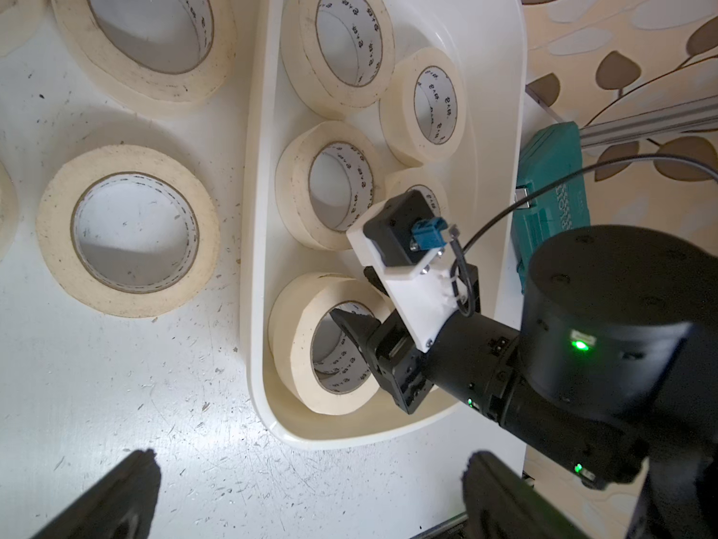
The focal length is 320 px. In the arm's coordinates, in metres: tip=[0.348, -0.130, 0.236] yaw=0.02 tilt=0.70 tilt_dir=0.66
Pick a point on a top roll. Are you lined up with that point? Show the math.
Top roll: at (334, 92)
Spot straight below the gripper: (169, 332)
Error right in the image ≈ 0.141 m
Error up in the image ≈ 0.203 m
Image right, in the arm's axes = (cos(yaw), sin(yaw)) = (cos(0.02), sin(0.02)) = (1.000, 0.020)
Image up, in the arm's axes = (-sin(yaw), cos(yaw)) = (-0.020, 1.000)
Move = error right · image right + error up · image up = 0.141 · (1.000, 0.020) + 0.203 · (-0.020, 1.000) = (0.137, 0.206) m
Target = tip + move = (0.348, -0.130) + (0.137, 0.206) = (0.485, 0.076) m
Length of the move = √(0.137² + 0.206²) = 0.247 m
Lined up (within 0.02 m)? 0.247 ≥ 0.02, so no
